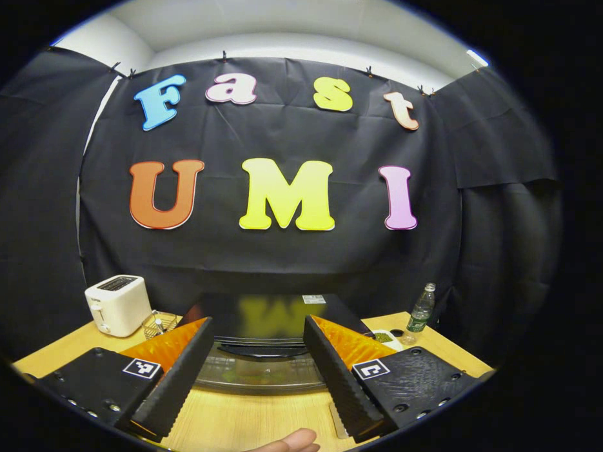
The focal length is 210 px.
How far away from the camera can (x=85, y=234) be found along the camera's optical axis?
0.524 metres

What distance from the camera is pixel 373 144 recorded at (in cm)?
81.8

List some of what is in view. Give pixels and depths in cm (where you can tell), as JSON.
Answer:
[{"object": "wooden table", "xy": [240, 420]}, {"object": "tray", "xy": [385, 337], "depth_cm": 49.1}, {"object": "white toaster", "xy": [117, 305], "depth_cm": 32.8}, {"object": "black electric oven", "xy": [266, 311]}, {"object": "small wire holder", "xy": [159, 324]}, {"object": "dark handle", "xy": [260, 350]}]

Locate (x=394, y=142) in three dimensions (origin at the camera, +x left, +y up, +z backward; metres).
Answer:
(-0.466, 0.446, -0.850)

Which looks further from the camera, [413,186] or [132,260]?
[413,186]

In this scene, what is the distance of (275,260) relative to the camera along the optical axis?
718mm

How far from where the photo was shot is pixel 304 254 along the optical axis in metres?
0.742

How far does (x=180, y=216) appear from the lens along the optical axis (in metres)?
0.645

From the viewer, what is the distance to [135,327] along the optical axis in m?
0.383

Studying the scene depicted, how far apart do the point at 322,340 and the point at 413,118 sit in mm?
1249

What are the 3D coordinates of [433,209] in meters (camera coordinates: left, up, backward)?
(-0.663, 0.095, -0.872)

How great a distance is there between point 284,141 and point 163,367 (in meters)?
0.818

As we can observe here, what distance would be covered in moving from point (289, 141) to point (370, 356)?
80.4cm

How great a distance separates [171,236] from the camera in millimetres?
633

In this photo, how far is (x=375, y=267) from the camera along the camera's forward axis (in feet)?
2.609

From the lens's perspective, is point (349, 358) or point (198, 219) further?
point (198, 219)

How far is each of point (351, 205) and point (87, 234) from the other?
116.0 cm
